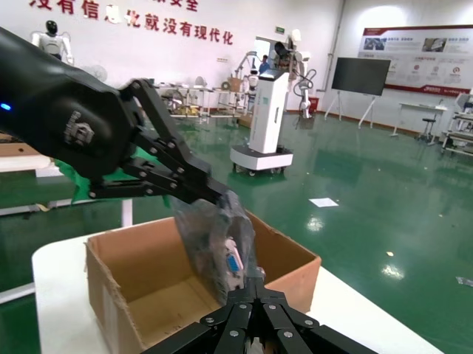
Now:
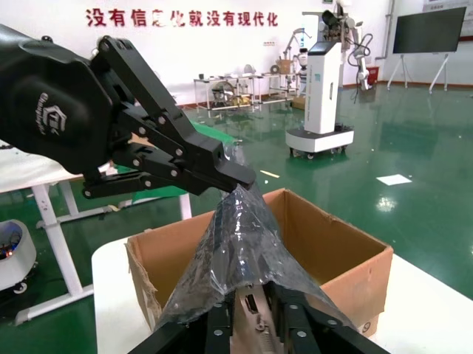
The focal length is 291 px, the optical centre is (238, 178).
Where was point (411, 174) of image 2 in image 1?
[338, 198]
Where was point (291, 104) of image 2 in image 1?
[238, 121]
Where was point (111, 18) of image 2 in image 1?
[59, 4]
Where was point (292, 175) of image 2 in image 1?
[233, 189]
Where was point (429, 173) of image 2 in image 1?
[352, 199]
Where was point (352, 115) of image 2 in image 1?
[293, 139]
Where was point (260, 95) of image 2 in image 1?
[209, 108]
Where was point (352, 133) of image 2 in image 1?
[291, 155]
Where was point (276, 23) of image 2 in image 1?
[230, 42]
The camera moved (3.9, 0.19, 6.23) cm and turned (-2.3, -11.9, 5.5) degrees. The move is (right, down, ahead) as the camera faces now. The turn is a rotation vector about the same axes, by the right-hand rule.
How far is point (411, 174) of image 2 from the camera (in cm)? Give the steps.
Same point in image 1: (338, 198)
Lens distortion: small
Corrected for the turn = (338, 198) rotated by (2.3, 11.9, -5.5) degrees = (413, 174)
Disparity in x = 413 − 411 = 2 px, too small to triangulate
Estimated depth ≈ 265.4 cm
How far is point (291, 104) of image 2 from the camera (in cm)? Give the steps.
Same point in image 1: (238, 121)
Lens distortion: small
Corrected for the turn = (238, 121) rotated by (2.3, 11.9, -5.5) degrees = (293, 105)
Disparity in x = 293 − 291 = 2 px, too small to triangulate
Estimated depth ≈ 584.0 cm
